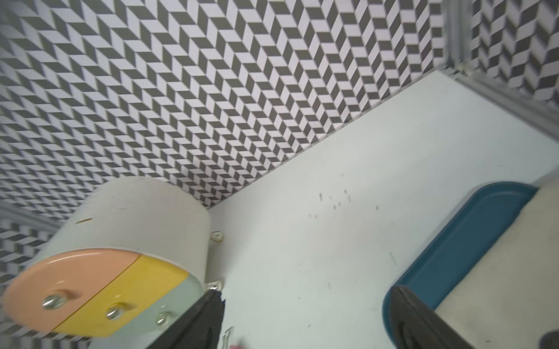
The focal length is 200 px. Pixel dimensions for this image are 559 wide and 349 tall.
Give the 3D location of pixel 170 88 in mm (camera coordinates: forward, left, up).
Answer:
(420, 258, 186)

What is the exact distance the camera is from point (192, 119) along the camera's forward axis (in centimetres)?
46.6

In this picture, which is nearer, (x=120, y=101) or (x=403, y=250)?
(x=403, y=250)

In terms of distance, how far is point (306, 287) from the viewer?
0.293 meters

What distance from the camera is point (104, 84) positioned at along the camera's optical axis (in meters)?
0.399

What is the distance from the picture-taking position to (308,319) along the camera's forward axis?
26.8 centimetres

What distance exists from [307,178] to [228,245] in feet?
0.734

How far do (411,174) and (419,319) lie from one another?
0.913 feet

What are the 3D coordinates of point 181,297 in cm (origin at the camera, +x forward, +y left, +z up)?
(36.6, 20.4, -20.4)

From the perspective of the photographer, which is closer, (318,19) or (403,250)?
(403,250)

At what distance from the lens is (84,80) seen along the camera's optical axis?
390 mm

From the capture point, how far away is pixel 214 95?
1.435 feet

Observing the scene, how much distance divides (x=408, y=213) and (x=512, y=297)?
0.119 m

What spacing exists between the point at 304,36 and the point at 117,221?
1.432 feet

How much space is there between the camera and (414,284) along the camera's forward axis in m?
0.222

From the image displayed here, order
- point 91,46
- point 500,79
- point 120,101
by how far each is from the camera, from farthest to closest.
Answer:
point 120,101 → point 91,46 → point 500,79

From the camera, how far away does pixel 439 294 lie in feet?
0.675

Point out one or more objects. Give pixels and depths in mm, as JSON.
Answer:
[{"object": "blue tray", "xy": [453, 251], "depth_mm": 218}]
